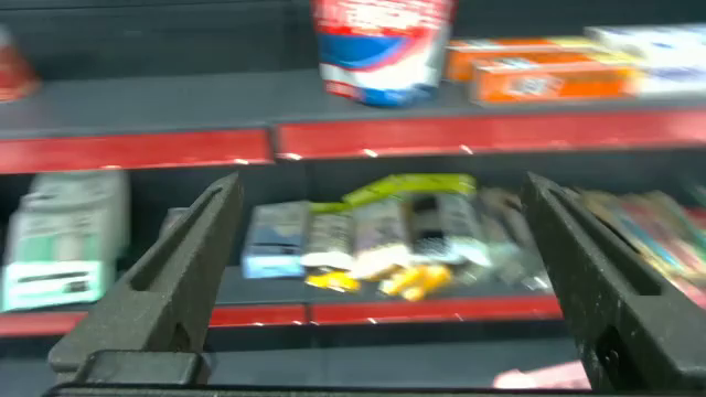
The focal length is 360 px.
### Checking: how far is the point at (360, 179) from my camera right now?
902 mm

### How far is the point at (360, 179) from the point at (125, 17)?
576 mm

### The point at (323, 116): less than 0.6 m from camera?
yes

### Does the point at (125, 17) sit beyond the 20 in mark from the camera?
yes

